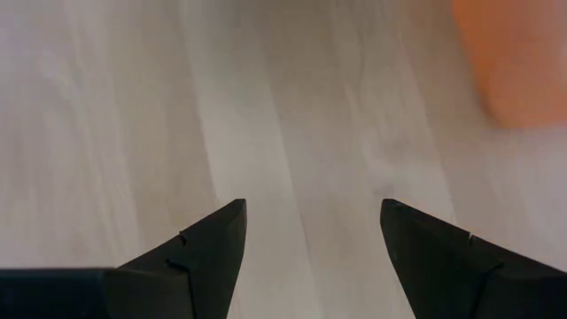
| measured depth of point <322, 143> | 18.2 cm |
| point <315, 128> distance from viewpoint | 18.3 cm |
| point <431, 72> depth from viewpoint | 19.3 cm |
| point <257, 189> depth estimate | 17.6 cm |
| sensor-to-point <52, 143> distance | 17.3 cm |
